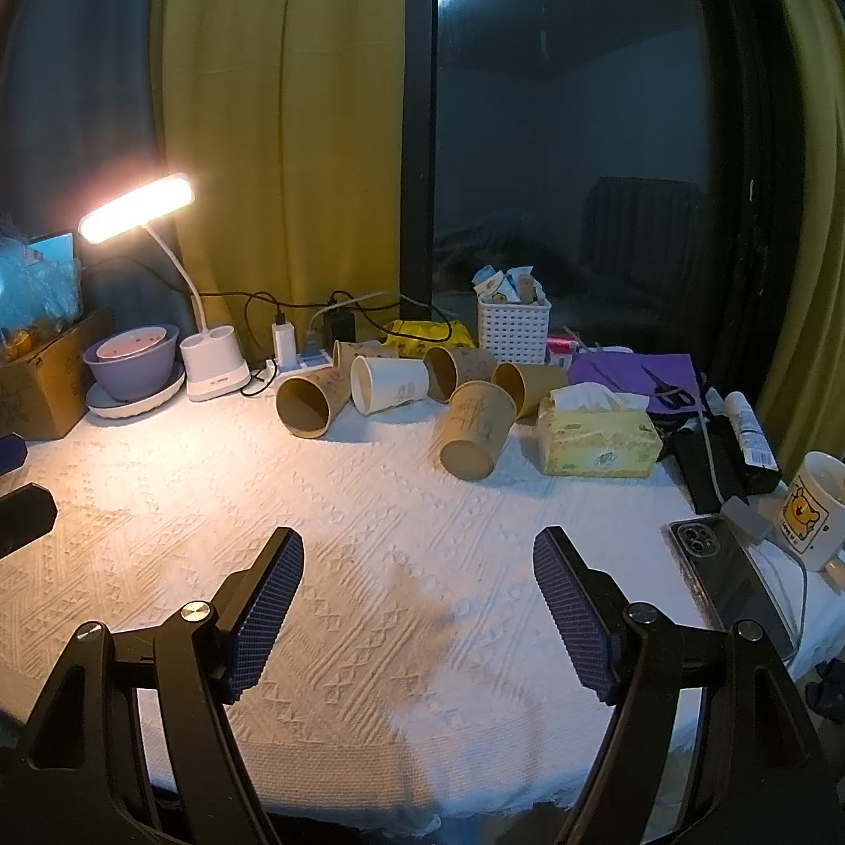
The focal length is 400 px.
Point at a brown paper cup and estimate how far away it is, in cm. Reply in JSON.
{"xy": [453, 368], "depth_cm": 49.9}
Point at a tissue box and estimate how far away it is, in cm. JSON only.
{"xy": [615, 444], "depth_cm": 34.9}
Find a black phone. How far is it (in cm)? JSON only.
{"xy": [727, 585], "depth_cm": 22.9}
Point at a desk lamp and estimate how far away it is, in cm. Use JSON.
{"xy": [214, 362], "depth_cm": 53.9}
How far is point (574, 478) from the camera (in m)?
0.374
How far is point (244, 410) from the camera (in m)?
0.495
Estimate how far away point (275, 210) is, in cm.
48.7
